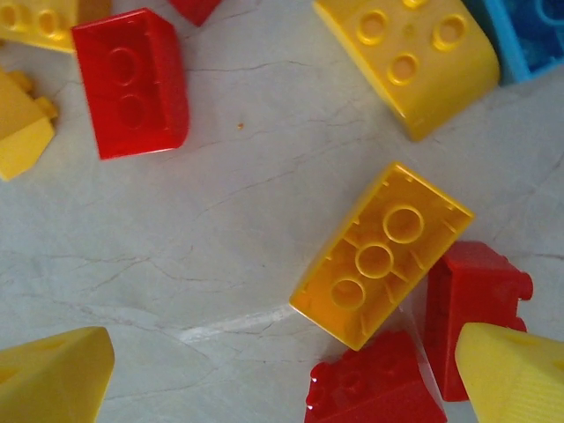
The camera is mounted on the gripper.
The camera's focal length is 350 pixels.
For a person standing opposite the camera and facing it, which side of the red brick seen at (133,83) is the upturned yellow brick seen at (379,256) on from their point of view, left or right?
left
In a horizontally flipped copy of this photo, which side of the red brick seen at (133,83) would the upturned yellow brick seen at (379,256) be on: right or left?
left
